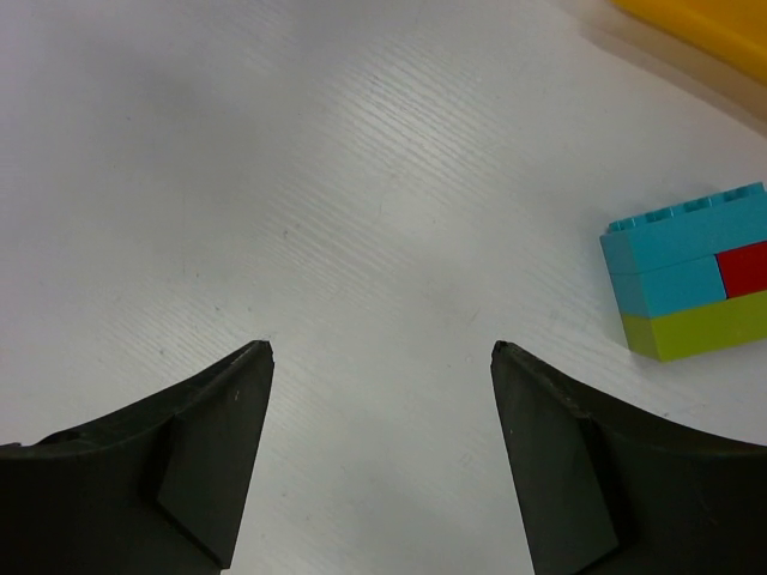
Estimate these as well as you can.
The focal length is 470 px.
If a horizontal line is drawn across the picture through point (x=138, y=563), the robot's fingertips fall above it.
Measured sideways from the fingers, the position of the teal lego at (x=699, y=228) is 0.130 meters to the right.
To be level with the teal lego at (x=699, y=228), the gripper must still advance 0.061 meters.
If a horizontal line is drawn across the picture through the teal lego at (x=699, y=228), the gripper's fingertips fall below it.
